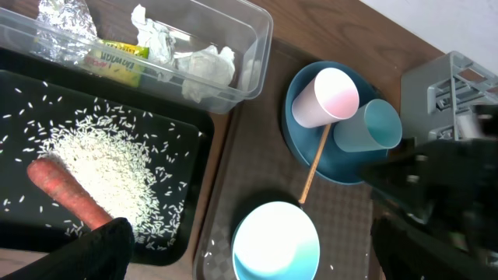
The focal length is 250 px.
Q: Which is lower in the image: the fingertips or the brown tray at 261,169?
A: the fingertips
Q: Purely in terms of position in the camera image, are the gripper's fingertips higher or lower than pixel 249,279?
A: higher
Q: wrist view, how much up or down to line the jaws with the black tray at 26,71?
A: 0.6 in up
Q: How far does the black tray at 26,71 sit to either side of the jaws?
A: 10.4 in left
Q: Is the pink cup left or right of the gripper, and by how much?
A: 4.1 in right
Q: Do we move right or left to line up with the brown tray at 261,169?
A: right
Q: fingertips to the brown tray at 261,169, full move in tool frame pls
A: 0.7 in right; 5.3 in down; 9.9 in forward
